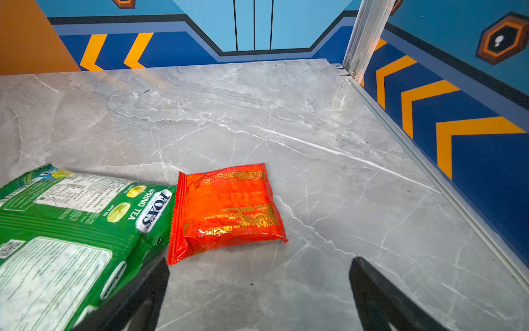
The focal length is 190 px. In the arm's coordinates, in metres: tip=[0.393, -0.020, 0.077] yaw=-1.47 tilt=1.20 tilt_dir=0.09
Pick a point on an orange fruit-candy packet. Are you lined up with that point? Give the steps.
Orange fruit-candy packet: pixel (226, 213)
Spot straight below the gripper: (258, 293)
Offset right in the image ≈ -0.029 m
Offset up in the image ≈ 0.051 m
Image right, in the arm's axes = (cos(yaw), sin(yaw)) = (cos(-1.47), sin(-1.47)) = (0.101, -0.995)
Image up, in the arm's axes = (-sin(yaw), cos(yaw)) = (0.995, 0.101)
Move = offset right × image right + offset up × image up = -0.029 × (0.101, -0.995) + 0.051 × (0.995, 0.101) = (0.048, 0.034) m
Target = tip + move = (0.393, -0.020) + (0.048, 0.034) = (0.441, 0.014) m
Length of the move = √(0.048² + 0.034²) = 0.059 m
Lined up (within 0.02 m)? 0.059 ≥ 0.02, so no
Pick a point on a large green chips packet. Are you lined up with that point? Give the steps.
Large green chips packet: pixel (83, 226)
Spot straight below the gripper: (258, 293)
Offset right in the image ≈ -0.135 m
Offset up in the image ≈ 0.034 m
Image right, in the arm's axes = (cos(yaw), sin(yaw)) = (cos(-1.47), sin(-1.47)) = (0.101, -0.995)
Image up, in the arm's axes = (-sin(yaw), cos(yaw)) = (0.995, 0.101)
Move = offset right × image right + offset up × image up = -0.135 × (0.101, -0.995) + 0.034 × (0.995, 0.101) = (0.020, 0.138) m
Target = tip + move = (0.393, -0.020) + (0.020, 0.138) = (0.413, 0.118) m
Length of the move = √(0.020² + 0.138²) = 0.139 m
Lined up (within 0.02 m)? 0.139 ≥ 0.02, so no
